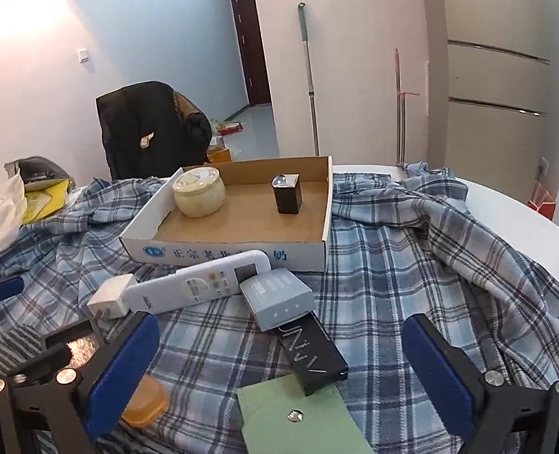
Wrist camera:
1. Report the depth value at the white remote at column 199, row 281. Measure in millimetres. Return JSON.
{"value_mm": 258}
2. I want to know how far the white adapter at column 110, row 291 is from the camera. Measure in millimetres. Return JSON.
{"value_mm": 265}
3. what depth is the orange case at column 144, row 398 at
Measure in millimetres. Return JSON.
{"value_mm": 168}
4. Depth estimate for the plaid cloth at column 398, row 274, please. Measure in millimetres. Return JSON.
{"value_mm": 269}
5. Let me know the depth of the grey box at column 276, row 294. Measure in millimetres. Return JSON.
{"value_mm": 226}
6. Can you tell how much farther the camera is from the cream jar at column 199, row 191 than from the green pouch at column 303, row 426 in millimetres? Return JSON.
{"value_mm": 216}
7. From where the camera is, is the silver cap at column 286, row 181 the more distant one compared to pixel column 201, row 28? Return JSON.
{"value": false}
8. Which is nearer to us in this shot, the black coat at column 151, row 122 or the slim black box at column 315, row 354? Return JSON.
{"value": "slim black box"}
